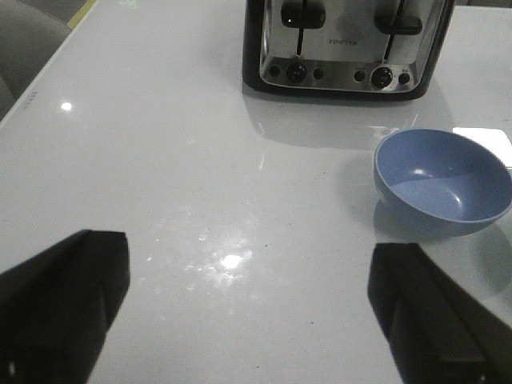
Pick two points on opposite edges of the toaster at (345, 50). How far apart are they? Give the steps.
Actual size ≈ 25.6 cm
Opposite edges: (243, 50), (439, 50)
Apparent size = 439 − 243 = 196 px
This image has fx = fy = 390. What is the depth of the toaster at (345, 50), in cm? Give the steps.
Depth = focal length × actual size ÷ apparent size = 390 × 25.6 ÷ 196 = 50.9 cm
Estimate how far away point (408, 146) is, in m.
0.453
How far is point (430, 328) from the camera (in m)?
0.077
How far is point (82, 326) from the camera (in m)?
0.077
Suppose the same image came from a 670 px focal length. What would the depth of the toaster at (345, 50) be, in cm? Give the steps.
Depth = focal length × actual size ÷ apparent size = 670 × 25.6 ÷ 196 = 87.5 cm
